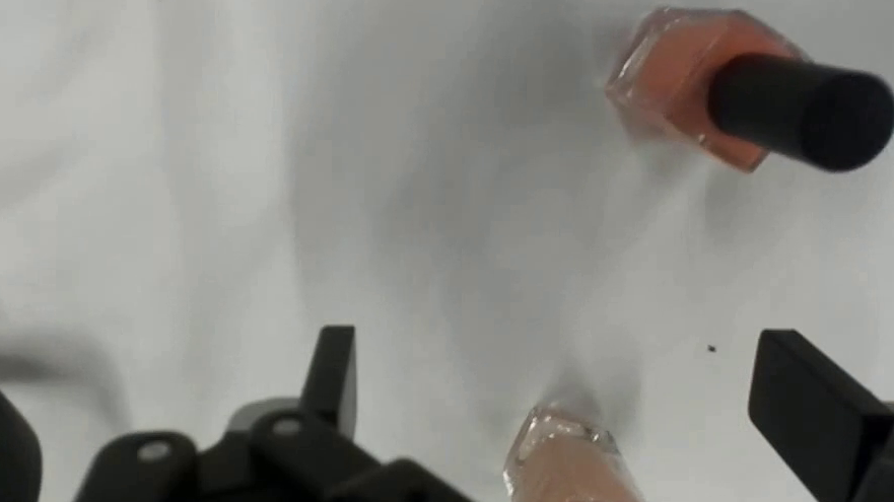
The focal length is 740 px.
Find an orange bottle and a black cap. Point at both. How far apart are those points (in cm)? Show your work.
Orange bottle: at (682, 72), depth: about 16.4 cm
Black cap: at (805, 112), depth: about 12.7 cm
Offset across the image: about 1.7 cm
Depth offset = 16.4 - 12.7 = 3.7 cm
Straight-line distance = sqrt(offset across the image^2 + depth offset^2) = sqrt(1.7^2 + 3.7^2) = 4.1 cm
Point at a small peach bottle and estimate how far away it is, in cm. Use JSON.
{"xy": [573, 479], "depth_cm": 20.3}
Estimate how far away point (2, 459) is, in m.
0.181
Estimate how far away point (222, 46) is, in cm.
19.2
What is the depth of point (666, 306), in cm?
22.3
